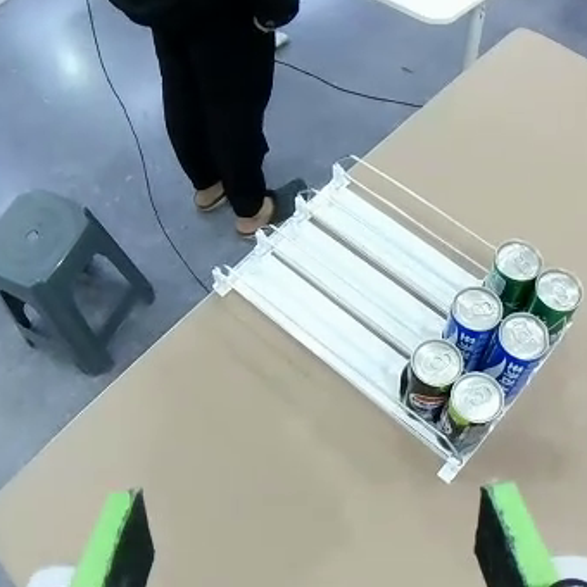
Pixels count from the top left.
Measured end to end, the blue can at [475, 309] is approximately 7 centimeters.
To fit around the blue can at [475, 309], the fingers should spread 5 centimeters.
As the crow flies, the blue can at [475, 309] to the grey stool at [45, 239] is 118 centimeters.
